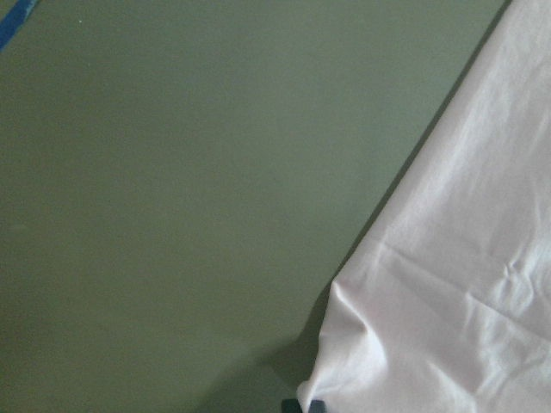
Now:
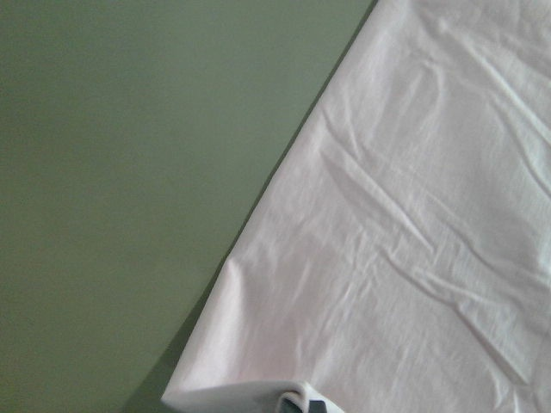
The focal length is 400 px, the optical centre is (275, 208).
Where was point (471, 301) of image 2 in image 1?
out of view
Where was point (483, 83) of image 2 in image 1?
out of view
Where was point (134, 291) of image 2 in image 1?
[233, 298]
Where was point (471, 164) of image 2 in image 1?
out of view
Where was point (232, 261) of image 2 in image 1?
[350, 273]
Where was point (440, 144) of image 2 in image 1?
out of view
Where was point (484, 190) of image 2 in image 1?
out of view
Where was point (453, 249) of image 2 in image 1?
out of view
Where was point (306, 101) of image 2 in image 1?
[453, 81]
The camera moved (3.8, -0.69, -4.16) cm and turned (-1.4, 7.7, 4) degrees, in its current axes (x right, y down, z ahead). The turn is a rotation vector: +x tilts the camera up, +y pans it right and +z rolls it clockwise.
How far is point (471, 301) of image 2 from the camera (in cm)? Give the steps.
Same point in image 1: out of view, so can't triangulate
Depth by eye ≈ 26.2 cm
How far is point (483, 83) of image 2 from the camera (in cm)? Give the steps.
Same point in image 1: out of view, so can't triangulate
Depth by eye ≈ 27.4 cm
